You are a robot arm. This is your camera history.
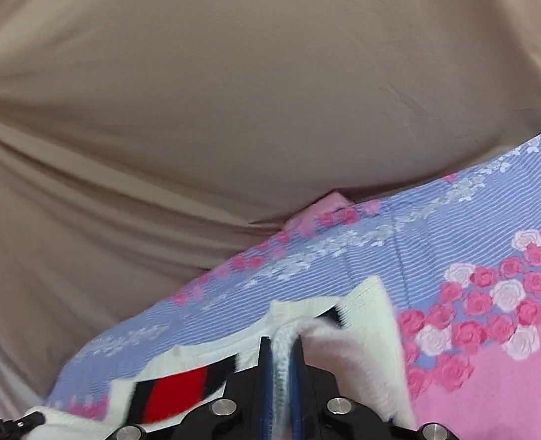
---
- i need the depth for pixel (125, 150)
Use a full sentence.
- The estimated depth of pixel (125, 150) from the camera is 46.9 cm.
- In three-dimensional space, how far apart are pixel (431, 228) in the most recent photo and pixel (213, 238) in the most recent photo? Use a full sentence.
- Pixel (213, 238) in the most recent photo lies at a distance from pixel (431, 228) in the most recent photo of about 39.9 cm.
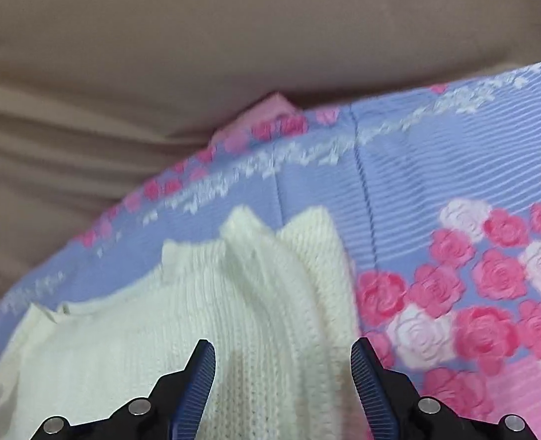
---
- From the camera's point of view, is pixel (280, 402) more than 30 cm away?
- no
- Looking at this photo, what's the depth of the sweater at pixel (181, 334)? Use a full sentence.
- The z-distance from the camera to the sweater at pixel (181, 334) is 17.5 cm.
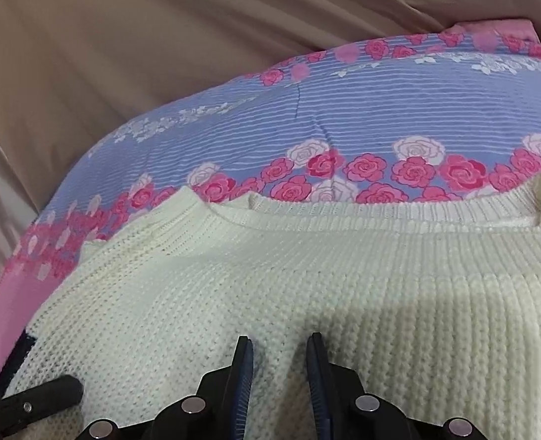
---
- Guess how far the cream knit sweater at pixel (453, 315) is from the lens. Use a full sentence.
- The cream knit sweater at pixel (453, 315) lies at roughly 9.6 cm from the camera.
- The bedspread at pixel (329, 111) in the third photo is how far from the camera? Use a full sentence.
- The camera depth at the bedspread at pixel (329, 111) in the third photo is 26.3 cm.
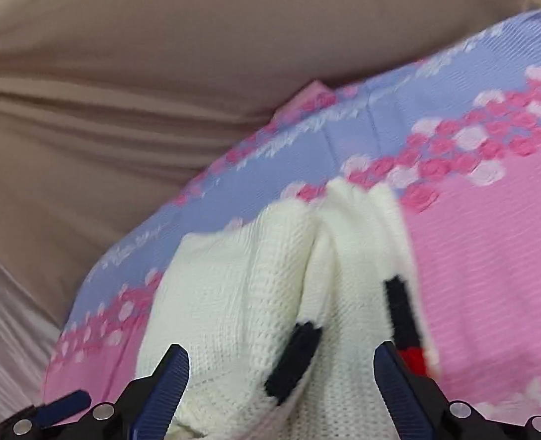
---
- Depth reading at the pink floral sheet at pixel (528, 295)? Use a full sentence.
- Measured from the camera, the pink floral sheet at pixel (528, 295) is 13.9 cm away.
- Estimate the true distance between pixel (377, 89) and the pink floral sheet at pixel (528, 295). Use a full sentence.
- Pixel (377, 89) and the pink floral sheet at pixel (528, 295) are 40.3 cm apart.
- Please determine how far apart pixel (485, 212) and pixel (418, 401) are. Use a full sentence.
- distance from pixel (485, 212) to pixel (418, 401) is roughly 19.5 cm
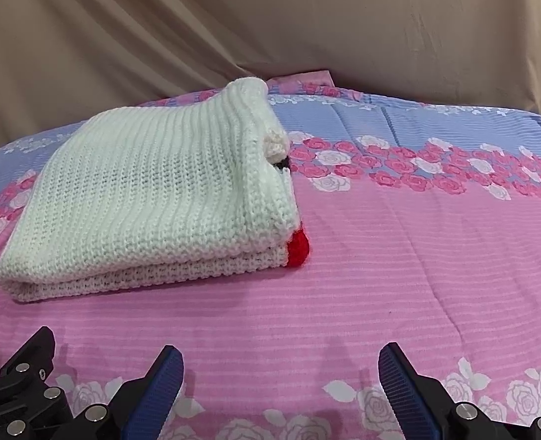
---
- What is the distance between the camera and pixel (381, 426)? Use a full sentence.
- Pixel (381, 426) sits 10.3 cm from the camera.
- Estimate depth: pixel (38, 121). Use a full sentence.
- Pixel (38, 121) lies at roughly 50.6 cm from the camera.
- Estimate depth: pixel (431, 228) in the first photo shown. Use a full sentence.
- Measured from the camera, pixel (431, 228) in the first photo shown is 35.0 cm away.
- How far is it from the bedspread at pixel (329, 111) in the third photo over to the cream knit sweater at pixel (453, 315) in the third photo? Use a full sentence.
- The actual distance between the bedspread at pixel (329, 111) in the third photo and the cream knit sweater at pixel (453, 315) in the third photo is close to 21.4 cm.
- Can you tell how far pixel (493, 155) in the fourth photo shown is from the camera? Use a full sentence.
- The distance between the lens and pixel (493, 155) in the fourth photo shown is 23.0 cm.
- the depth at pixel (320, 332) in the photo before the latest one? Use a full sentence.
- The camera depth at pixel (320, 332) in the photo before the latest one is 16.6 cm.
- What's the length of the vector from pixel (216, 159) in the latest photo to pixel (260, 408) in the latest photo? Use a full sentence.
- Pixel (260, 408) in the latest photo lies at a distance from pixel (216, 159) in the latest photo of about 13.6 cm.
